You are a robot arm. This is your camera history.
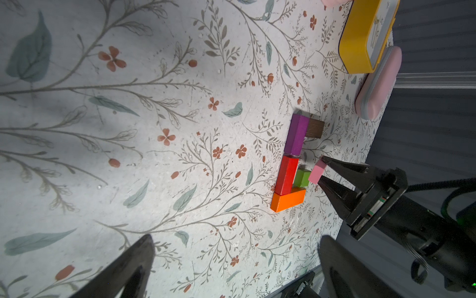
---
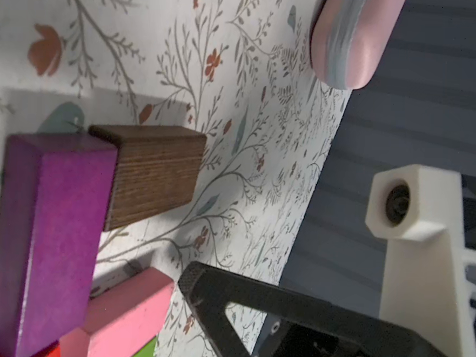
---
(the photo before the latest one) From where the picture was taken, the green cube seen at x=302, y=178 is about 304mm away.
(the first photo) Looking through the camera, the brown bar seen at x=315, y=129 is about 285mm away.
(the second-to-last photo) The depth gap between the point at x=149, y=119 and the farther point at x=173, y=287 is 60mm.
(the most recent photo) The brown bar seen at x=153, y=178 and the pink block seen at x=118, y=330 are 58mm apart.
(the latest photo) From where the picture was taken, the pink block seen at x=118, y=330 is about 131mm away.
